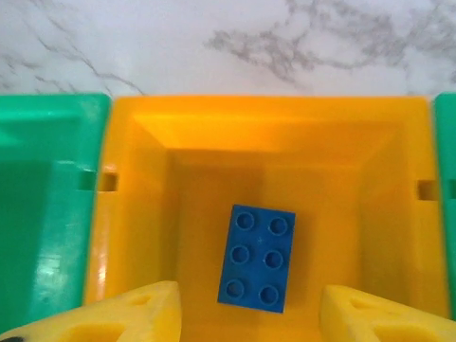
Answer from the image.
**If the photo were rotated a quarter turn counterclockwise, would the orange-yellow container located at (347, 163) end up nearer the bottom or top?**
top

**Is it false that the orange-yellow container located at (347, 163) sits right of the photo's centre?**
no

